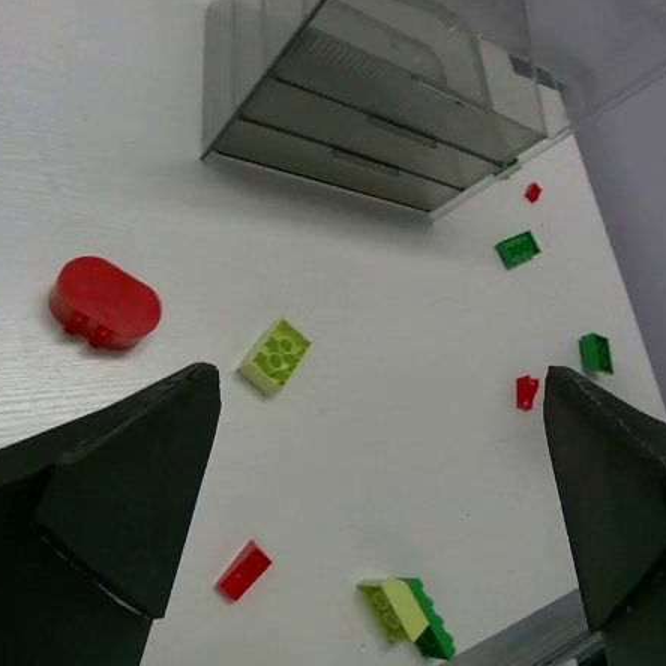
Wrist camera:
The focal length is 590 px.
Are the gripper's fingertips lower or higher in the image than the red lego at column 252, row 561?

higher

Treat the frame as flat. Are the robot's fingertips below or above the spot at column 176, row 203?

below

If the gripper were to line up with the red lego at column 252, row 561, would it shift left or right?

left

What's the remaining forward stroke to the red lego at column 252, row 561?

33 mm

